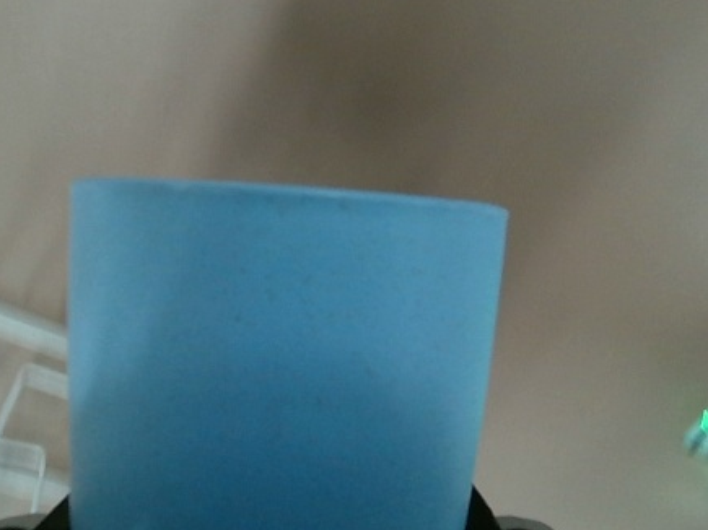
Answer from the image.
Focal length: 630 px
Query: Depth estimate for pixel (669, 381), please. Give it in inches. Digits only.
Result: 20.7
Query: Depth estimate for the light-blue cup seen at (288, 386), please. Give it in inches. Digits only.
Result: 3.5
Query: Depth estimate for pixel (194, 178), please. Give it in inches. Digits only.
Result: 14.3
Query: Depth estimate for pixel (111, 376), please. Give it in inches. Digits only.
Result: 3.6
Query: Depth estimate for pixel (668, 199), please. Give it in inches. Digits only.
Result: 17.0
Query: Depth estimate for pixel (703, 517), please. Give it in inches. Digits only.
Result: 24.9
